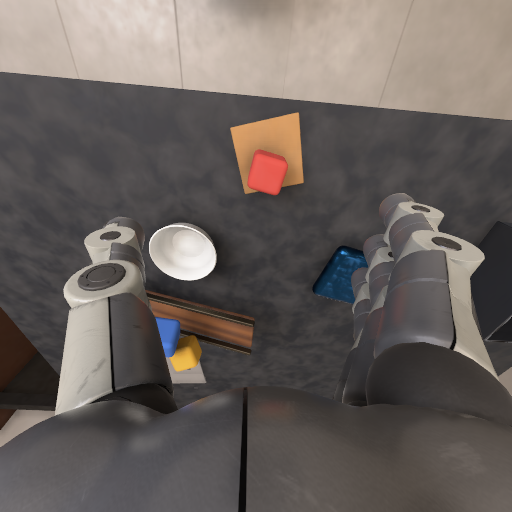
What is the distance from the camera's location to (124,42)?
0.791 m

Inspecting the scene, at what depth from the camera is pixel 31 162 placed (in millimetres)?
347

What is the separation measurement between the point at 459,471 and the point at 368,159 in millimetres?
392

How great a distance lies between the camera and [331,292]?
463 mm

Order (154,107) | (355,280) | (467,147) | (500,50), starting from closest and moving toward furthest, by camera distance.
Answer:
(355,280), (154,107), (467,147), (500,50)

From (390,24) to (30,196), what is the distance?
117.8cm

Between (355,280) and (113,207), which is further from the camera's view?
(113,207)

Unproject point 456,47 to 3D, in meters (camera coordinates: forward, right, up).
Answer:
(0.792, 0.731, 0.760)

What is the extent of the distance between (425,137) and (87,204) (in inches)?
22.12

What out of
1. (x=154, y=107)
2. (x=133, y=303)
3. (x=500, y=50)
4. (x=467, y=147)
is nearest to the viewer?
(x=133, y=303)

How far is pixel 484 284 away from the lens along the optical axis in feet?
1.352

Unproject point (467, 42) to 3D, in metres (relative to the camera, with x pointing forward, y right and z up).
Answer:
(0.785, 0.763, 0.770)

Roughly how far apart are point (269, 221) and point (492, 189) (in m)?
0.379

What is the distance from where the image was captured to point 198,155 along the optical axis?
34.0 cm

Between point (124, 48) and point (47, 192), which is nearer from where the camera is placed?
point (47, 192)

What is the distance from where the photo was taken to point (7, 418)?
1069 millimetres

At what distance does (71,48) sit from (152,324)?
124.3 centimetres

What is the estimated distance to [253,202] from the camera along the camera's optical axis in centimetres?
38.2

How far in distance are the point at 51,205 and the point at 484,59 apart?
143.9cm

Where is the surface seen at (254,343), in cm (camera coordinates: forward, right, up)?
(61.8, -0.4, -24.9)

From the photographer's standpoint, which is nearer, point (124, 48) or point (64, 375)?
point (64, 375)

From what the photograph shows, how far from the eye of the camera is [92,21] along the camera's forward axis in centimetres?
76.1

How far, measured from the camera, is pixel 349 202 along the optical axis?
381mm
